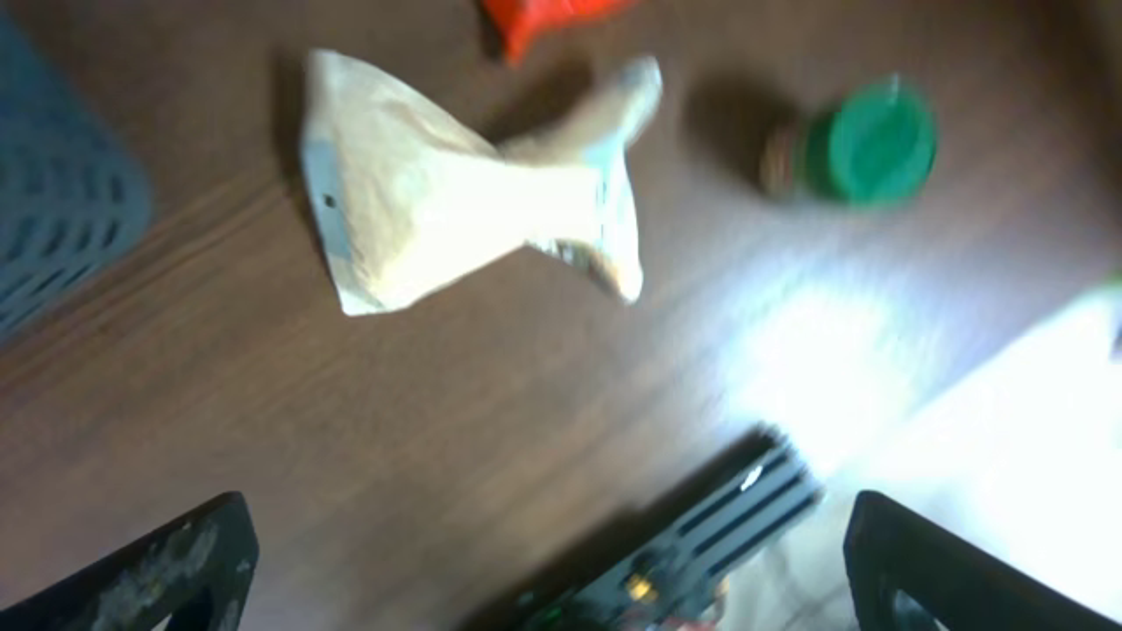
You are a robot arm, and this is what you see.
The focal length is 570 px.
Planning a pinch grasp: is the green lid at (x=870, y=142) narrower than the 4 centimetres finger gap? Answer: No.
For this image, determine the depth of the green lid at (x=870, y=142). In centimetres, please. Roughly is fine. Answer: ~31 centimetres.
